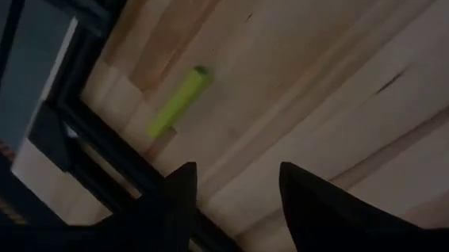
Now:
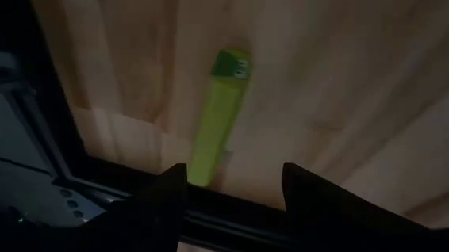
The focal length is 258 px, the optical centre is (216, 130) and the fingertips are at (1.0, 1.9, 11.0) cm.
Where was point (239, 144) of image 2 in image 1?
[184, 127]
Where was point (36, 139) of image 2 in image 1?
[66, 64]
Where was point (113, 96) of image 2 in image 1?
[130, 64]
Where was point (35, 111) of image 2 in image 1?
[84, 46]
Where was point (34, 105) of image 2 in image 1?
[89, 41]
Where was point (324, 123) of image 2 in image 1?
[234, 129]
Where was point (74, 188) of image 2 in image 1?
[57, 112]
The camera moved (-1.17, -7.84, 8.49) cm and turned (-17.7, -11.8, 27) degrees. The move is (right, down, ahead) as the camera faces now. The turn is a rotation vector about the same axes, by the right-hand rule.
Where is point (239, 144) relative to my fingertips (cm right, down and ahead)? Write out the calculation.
In image 1: (184, 127)
Lens distortion: small
With the camera's turn undone = (184, 127) rotated by (17.7, 11.8, -27) degrees = (219, 51)
Shift in y = 51 − 144 = -93 px
Pixels from centre = 51 − 130 = -79 px
Depth = (focal length × move down − pixels from centre × move ahead) / shift = (258 × (-7.84) − (-79) × 8.49) / (-93) = (-2022.72 − (-670.71)) / (-93) = -1352.01 / (-93) = 14.5 cm
Right of the camera = (x − centre x) × depth / focal length = (239 − 216) × 14.5 / 258 = 1.3 cm
Down from the camera = (y − centre y) × depth / focal length = (144 − 130) × 14.5 / 258 = 0.8 cm
Offset = (right, down, depth) − fingertips = (1.3, 0.8, 14.5) − (1.0, 1.9, 11.0) = (0.3, -1.1, 3.5) cm
Between the fingers? no
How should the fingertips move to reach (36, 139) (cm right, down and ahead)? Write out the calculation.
In image 1: (66, 64)
Lens distortion: small
With the camera's turn undone = (66, 64) rotated by (17.7, 11.8, -27) degrees = (89, 51)
Shift in y = 51 − 139 = -88 px
Pixels from centre = 51 − 130 = -79 px
Depth = (focal length × move down − pixels from centre × move ahead) / shift = (258 × (-7.84) − (-79) × 8.49) / (-88) = (-2022.72 − (-670.71)) / (-88) = -1352.01 / (-88) = 15.4 cm
Right of the camera = (x − centre x) × depth / focal length = (36 − 216) × 15.4 / 258 = -10.7 cm
Down from the camera = (y − centre y) × depth / focal length = (139 − 130) × 15.4 / 258 = 0.5 cm
Offset = (right, down, depth) − fingertips = (-10.7, 0.5, 15.4) − (1.0, 1.9, 11.0) = (-11.7, -1.4, 4.4) cm
Between the fingers? no
